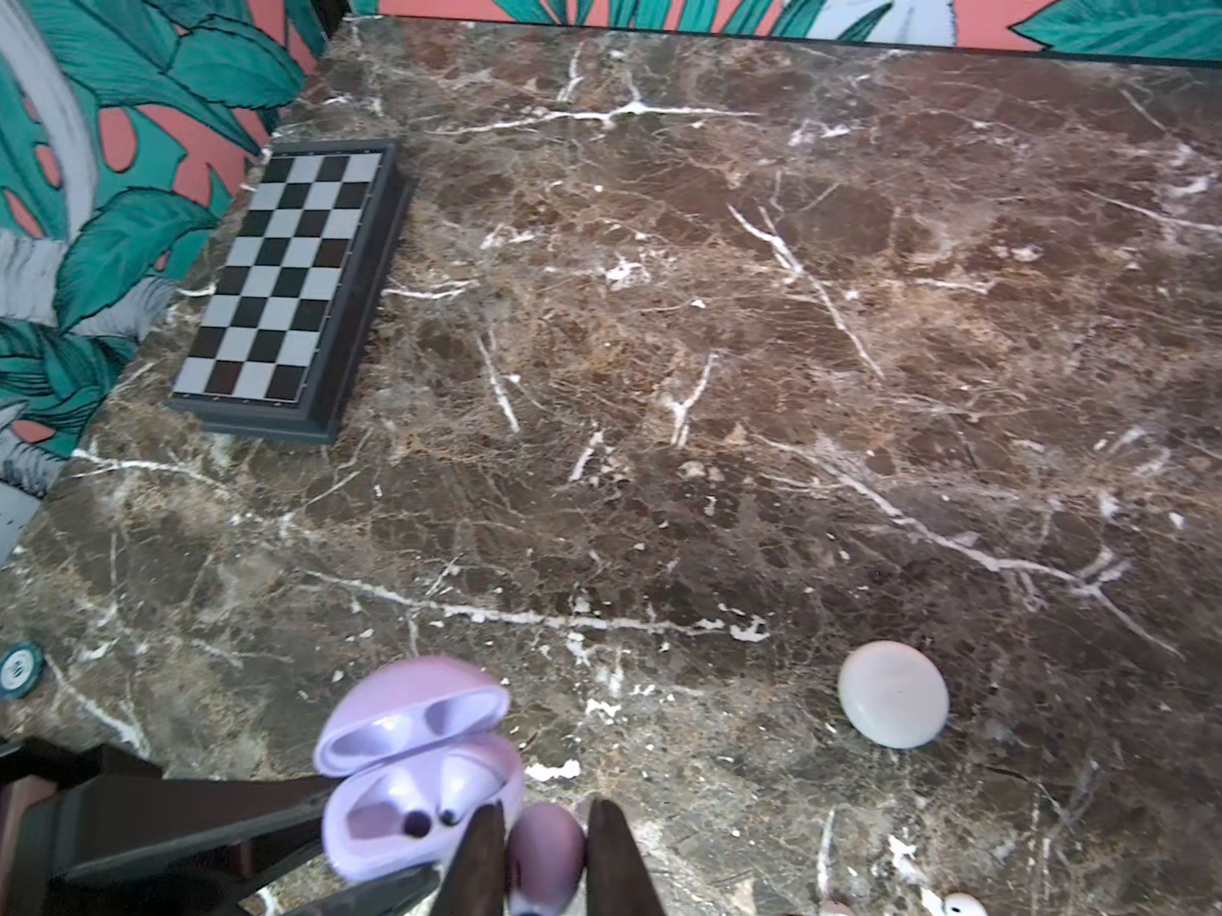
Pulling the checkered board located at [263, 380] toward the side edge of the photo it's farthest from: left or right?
right
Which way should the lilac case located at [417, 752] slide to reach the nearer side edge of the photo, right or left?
left
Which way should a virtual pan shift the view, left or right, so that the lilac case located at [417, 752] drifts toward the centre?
left
